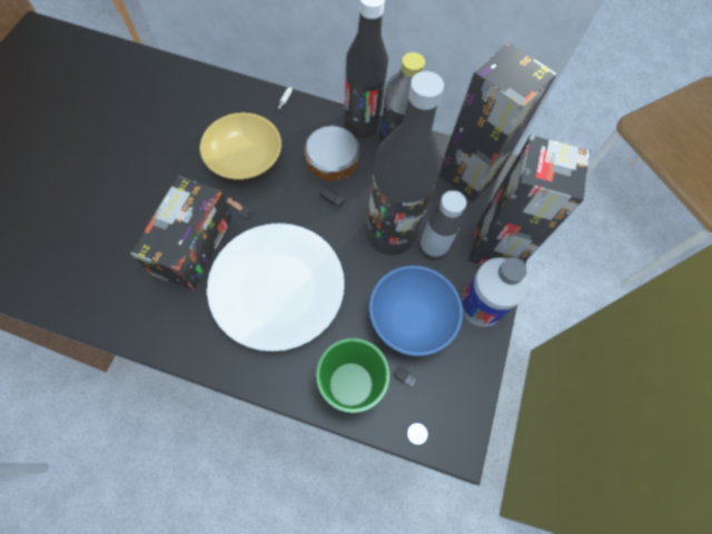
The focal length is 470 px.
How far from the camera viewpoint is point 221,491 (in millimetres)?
1392

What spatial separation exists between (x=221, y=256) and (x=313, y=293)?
137 millimetres

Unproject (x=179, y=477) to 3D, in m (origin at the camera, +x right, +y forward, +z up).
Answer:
(-0.522, 1.401, -0.624)

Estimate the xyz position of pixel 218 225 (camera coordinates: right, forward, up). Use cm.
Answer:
(-19.5, 67.0, 5.9)

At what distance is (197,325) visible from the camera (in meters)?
0.645

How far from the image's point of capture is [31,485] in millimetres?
1376

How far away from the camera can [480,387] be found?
62.9 cm

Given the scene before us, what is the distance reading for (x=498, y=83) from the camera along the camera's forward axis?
55.3 cm

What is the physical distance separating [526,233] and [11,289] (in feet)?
2.277

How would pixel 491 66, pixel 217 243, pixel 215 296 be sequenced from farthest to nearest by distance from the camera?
1. pixel 217 243
2. pixel 215 296
3. pixel 491 66

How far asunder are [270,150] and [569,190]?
44.9 cm

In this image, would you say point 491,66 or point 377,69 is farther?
point 377,69

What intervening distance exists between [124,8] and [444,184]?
161.8 cm

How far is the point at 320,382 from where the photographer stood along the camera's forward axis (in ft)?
1.813

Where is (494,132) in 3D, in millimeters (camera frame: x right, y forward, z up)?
(177, 603, 171)

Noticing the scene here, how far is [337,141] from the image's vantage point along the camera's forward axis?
0.730 meters

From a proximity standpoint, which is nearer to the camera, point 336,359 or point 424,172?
point 424,172

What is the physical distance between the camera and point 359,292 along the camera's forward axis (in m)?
0.674

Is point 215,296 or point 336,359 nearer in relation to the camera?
point 336,359

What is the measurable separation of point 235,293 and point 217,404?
3.136ft

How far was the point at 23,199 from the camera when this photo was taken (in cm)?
70.7

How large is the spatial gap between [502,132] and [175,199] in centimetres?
43.5

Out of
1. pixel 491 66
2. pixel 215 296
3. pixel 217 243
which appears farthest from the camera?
pixel 217 243
